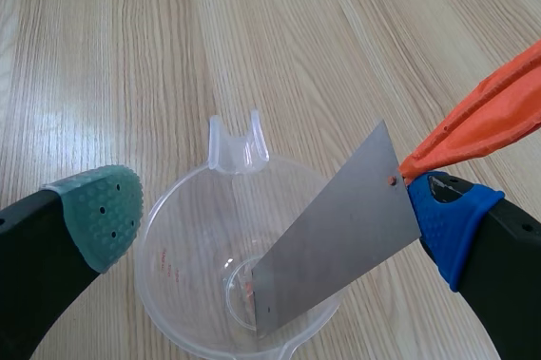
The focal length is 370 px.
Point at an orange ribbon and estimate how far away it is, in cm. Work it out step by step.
Location: (513, 101)
Opposite edges: (479, 84), (519, 138)
Size in pixels = √((519 - 479)² + (138 - 84)²) = 67 px
Actual size ≈ 1.7 cm
Depth = focal length × actual size / size in pixels = 370 × 1.7 / 67 = 9.4 cm
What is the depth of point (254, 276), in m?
0.234
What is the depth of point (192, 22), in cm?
35.9
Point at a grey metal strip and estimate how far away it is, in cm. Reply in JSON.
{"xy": [333, 232], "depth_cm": 15.3}
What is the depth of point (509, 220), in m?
0.083
